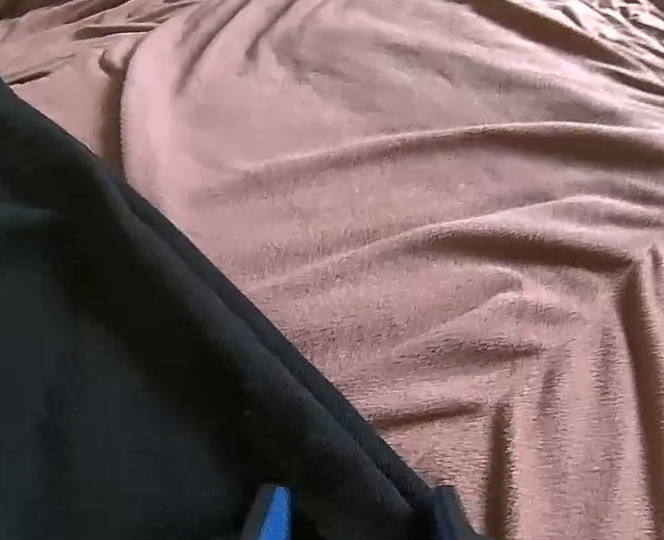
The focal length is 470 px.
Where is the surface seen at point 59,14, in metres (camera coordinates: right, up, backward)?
(-0.292, 0.298, -0.426)

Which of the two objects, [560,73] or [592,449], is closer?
[592,449]

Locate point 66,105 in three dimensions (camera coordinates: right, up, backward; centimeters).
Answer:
(-17.8, 12.2, -29.0)

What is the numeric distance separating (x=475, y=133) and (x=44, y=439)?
0.226 metres

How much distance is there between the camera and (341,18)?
313 mm

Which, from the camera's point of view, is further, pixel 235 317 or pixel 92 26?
pixel 92 26

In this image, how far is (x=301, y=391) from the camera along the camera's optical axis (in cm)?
12.3

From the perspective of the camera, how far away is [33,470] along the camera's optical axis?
0.130 metres

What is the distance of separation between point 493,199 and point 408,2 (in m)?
0.214

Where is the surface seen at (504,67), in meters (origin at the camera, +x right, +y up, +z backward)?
(0.100, 0.130, -0.273)

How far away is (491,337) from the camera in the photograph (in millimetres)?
162

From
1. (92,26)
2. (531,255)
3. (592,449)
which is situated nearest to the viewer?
(592,449)

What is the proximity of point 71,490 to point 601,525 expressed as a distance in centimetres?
16.6

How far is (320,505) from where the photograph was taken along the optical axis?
116 millimetres

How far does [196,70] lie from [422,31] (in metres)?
0.146

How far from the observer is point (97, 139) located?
25.5 centimetres

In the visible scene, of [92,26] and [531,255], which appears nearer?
[531,255]

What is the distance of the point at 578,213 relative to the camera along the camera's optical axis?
0.200 m

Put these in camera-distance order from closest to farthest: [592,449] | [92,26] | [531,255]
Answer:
[592,449] → [531,255] → [92,26]

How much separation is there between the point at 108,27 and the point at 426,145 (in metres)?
0.330

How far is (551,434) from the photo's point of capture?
0.459ft

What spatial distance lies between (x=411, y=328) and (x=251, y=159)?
11.4 cm

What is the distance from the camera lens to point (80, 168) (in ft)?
0.610
